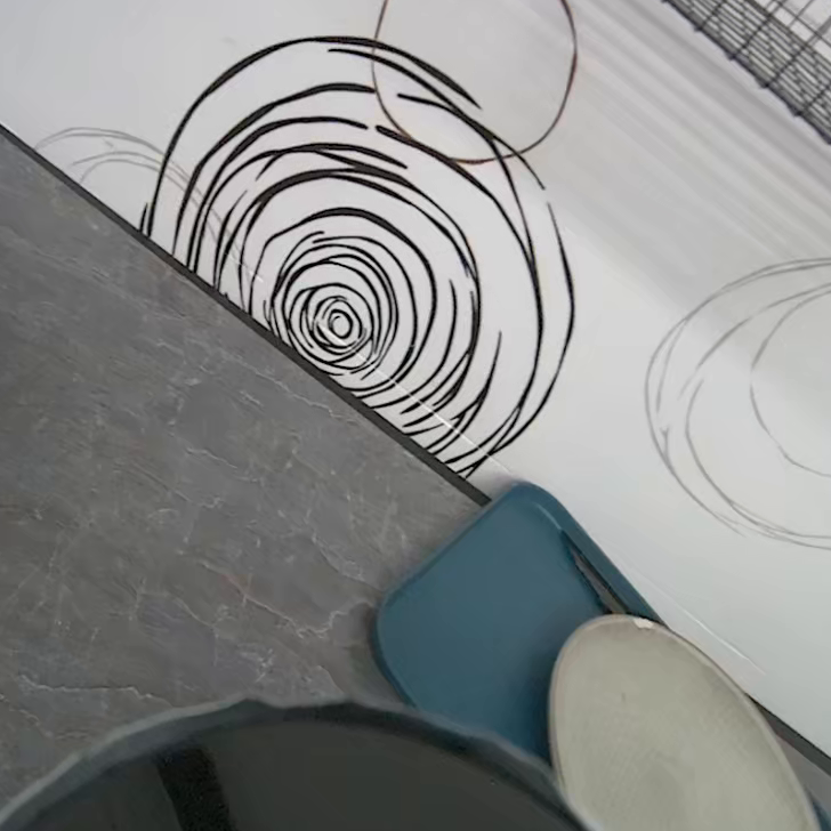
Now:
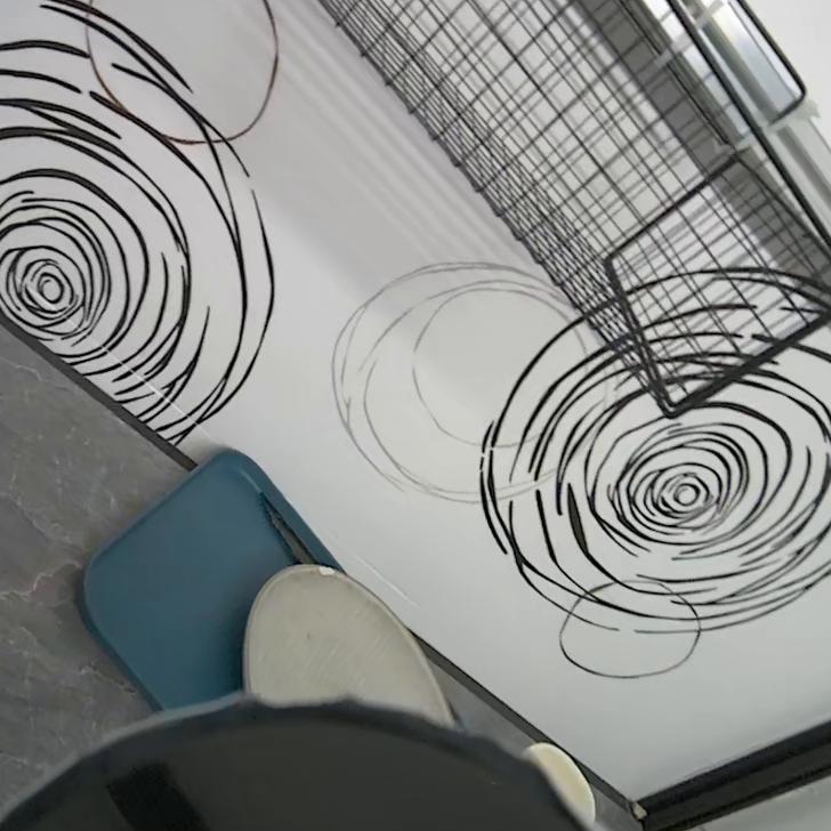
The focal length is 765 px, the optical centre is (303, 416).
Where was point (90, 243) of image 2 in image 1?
[377, 276]
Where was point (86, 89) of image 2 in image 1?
[372, 124]
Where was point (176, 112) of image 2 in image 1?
[463, 132]
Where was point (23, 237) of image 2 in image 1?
[314, 277]
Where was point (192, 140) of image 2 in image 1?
[481, 159]
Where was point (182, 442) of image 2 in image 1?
[473, 475]
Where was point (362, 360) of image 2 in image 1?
[684, 382]
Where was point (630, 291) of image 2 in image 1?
out of view
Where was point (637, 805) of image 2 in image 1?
out of view
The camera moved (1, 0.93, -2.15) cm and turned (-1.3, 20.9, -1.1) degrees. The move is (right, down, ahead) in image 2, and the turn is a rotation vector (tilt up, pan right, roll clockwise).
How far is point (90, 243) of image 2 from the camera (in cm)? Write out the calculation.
Match in image 1: (377, 276)
Lens distortion: small, but non-square pixels can throw off triangulation
Depth by eye: about 53.8 cm
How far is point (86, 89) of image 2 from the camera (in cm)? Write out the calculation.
Match in image 1: (372, 124)
Lens distortion: small, but non-square pixels can throw off triangulation
Depth by eye: about 48.6 cm
